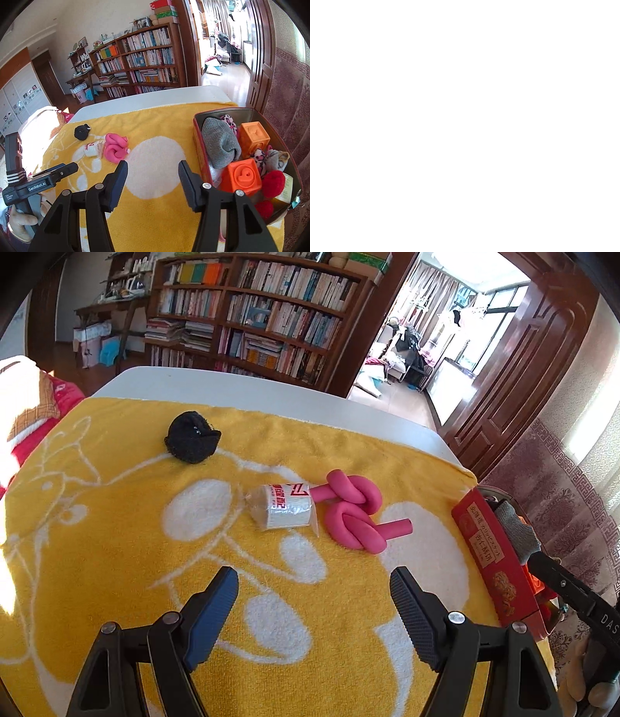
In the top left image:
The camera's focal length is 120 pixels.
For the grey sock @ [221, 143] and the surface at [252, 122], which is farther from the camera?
surface at [252, 122]
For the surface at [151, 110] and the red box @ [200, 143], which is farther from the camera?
surface at [151, 110]
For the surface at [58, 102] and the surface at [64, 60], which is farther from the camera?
surface at [58, 102]
